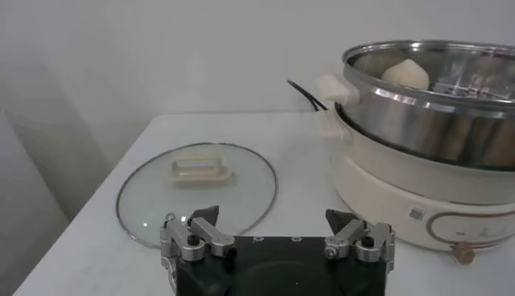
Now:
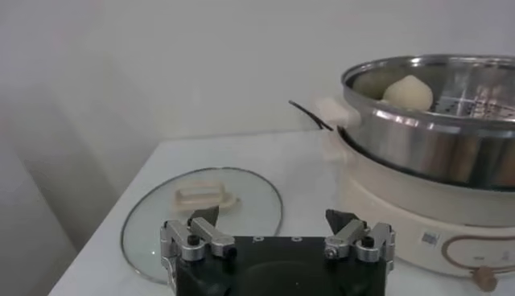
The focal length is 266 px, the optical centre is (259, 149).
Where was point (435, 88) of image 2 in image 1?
[431, 74]
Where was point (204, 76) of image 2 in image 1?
[203, 51]
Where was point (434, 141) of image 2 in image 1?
[430, 119]
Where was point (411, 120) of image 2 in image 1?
[409, 98]
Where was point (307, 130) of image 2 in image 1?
[302, 111]
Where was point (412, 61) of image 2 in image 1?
[412, 45]
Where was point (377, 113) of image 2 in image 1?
[376, 91]
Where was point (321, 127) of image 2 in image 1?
[316, 108]
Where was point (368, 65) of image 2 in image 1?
[369, 47]
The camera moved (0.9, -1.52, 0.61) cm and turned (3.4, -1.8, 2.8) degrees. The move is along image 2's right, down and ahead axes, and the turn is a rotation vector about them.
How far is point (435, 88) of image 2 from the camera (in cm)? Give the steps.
In image 1: (431, 74)
Lens distortion: small
Corrected for the turn = (431, 74) rotated by (-3.4, 1.8, -2.8) degrees = (437, 81)
Parallax in y = 81 - 88 = -7 px, too small to triangulate
Depth by eye: about 45.9 cm
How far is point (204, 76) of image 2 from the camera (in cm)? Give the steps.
In image 1: (203, 51)
Lens distortion: small
Corrected for the turn = (203, 51) rotated by (-3.4, 1.8, -2.8) degrees = (208, 72)
Parallax in x = 208 - 204 = 4 px, too small to triangulate
Depth by eye: about 66.3 cm
